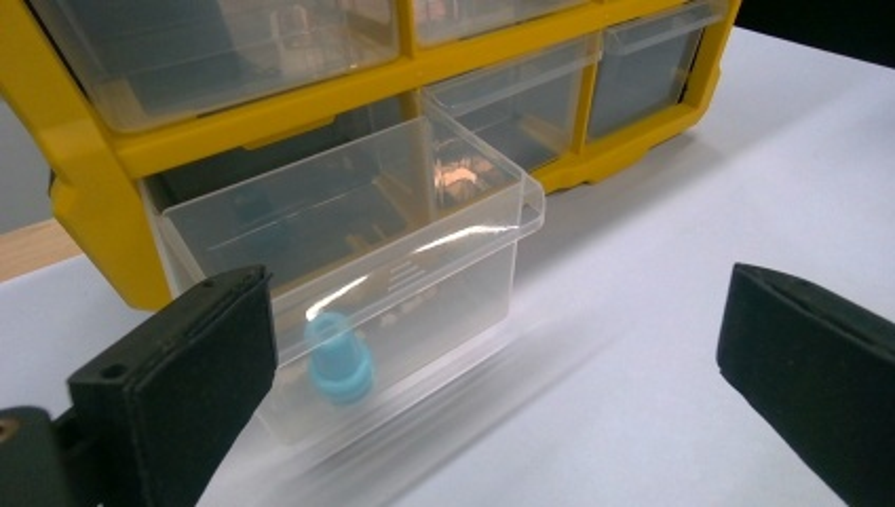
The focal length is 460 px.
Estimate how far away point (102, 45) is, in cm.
14.1
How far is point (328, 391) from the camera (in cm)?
18.4
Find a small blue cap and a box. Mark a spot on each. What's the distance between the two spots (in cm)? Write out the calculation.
Small blue cap: pixel (340, 368), depth: about 17.8 cm
Box: pixel (511, 100), depth: about 25.3 cm
Offset in the image plane: about 15.0 cm
Depth offset = 25.3 - 17.8 = 7.5 cm
Straight-line distance = sqrt(offset in the image plane^2 + depth offset^2) = sqrt(15.0^2 + 7.5^2) = 16.8 cm
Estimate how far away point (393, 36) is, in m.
0.193
